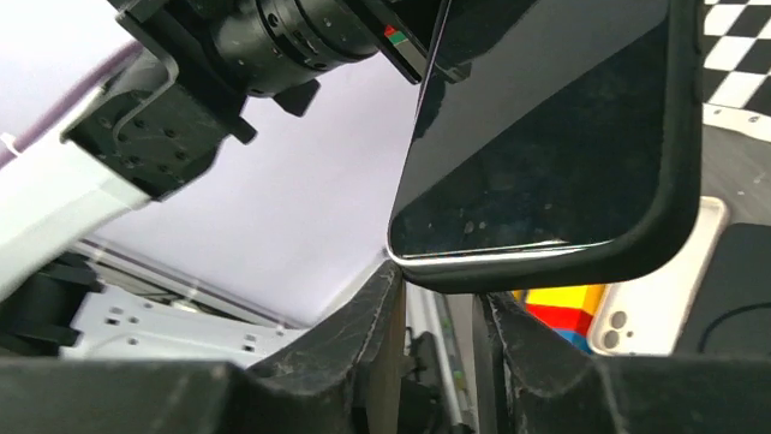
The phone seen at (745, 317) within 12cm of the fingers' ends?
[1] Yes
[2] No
2
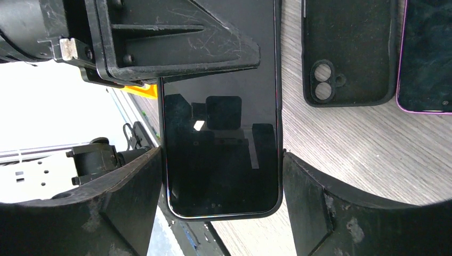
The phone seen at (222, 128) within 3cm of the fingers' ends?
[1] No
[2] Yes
2
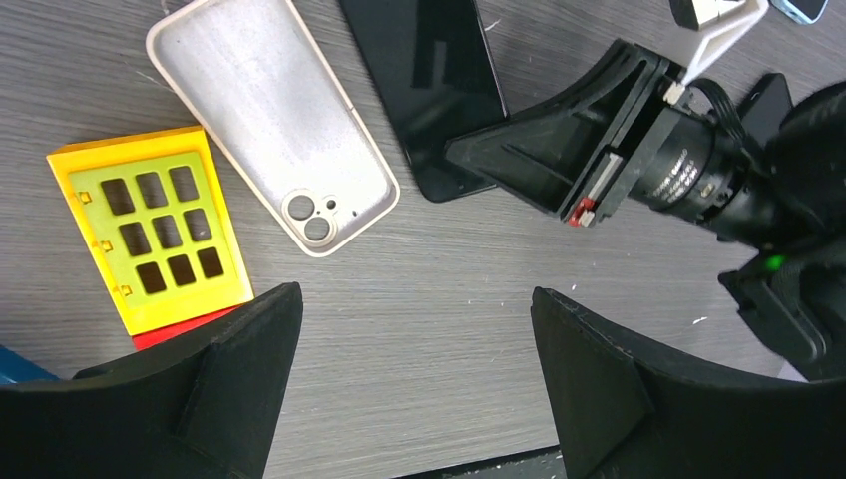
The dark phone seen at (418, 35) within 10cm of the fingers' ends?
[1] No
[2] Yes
1
